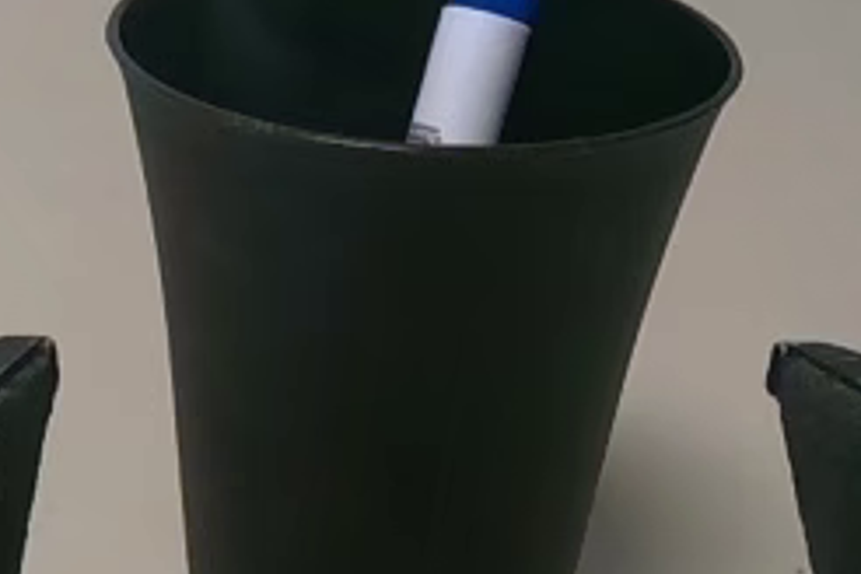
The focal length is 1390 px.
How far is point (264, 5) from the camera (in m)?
0.220
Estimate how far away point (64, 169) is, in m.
0.421
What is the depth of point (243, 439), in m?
0.191
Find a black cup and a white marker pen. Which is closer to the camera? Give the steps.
Black cup: pixel (400, 421), depth ≈ 17.8 cm
White marker pen: pixel (470, 57), depth ≈ 21.1 cm
Depths: 17.8 < 21.1
Closer: black cup
